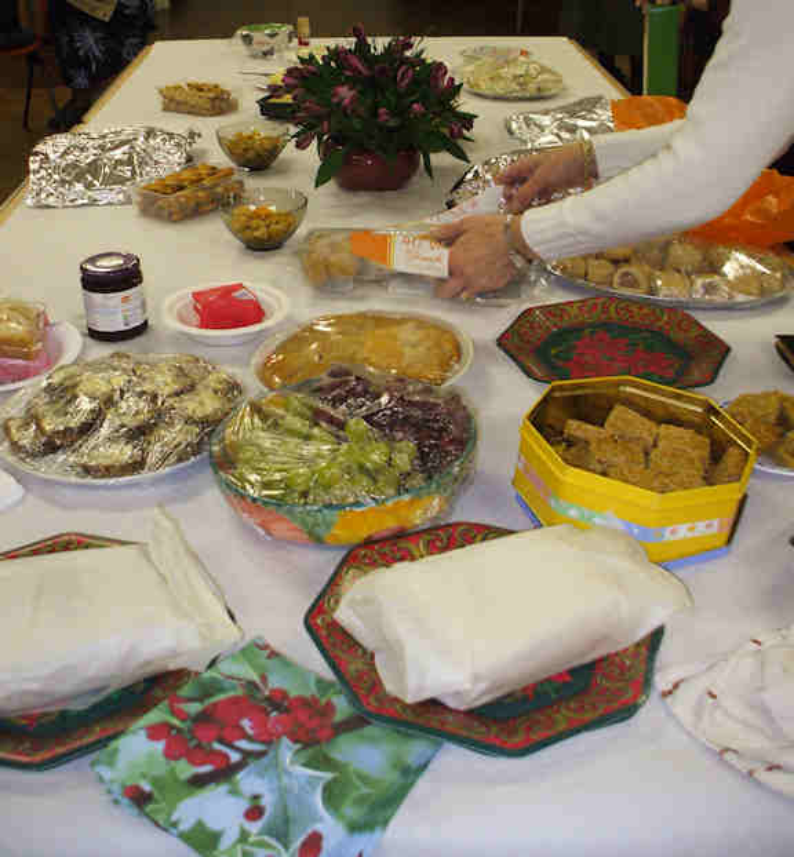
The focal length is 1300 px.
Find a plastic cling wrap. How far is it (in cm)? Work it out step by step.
Position in the image: (346, 458)
Opposite edges: (214, 469), (473, 441)
Apparent size = √((473 − 214)² + (469 − 441)²) = 261 px
True size ≈ 24.4 cm
Distance from the camera = focal length × true size ÷ apparent size = 1300 × 24.4 ÷ 261 = 121.5 cm
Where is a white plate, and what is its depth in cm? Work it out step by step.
Position in the image: (432, 318)
Opposite edges: (261, 343), (470, 341)
Apparent size = √((470 − 261)² + (343 − 341)²) = 209 px
True size ≈ 23.7 cm
Distance from the camera = focal length × true size ÷ apparent size = 1300 × 23.7 ÷ 209 = 147.4 cm
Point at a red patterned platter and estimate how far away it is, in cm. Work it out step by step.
Position in the image: (470, 726)
Opposite edges: (313, 605), (625, 718)
Apparent size = √((625 − 313)² + (718 − 605)²) = 332 px
True size ≈ 26.8 cm
Distance from the camera = focal length × true size ÷ apparent size = 1300 × 26.8 ÷ 332 = 104.9 cm
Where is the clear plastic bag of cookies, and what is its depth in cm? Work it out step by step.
Position in the image: (385, 262)
Opposite edges: (299, 248), (523, 284)
Apparent size = √((523 − 299)² + (284 − 248)²) = 227 px
True size ≈ 30.0 cm
Distance from the camera = focal length × true size ÷ apparent size = 1300 × 30.0 ÷ 227 = 171.8 cm
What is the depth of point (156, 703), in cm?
105.3
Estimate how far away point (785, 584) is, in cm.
120.2
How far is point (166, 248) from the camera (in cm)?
189.1
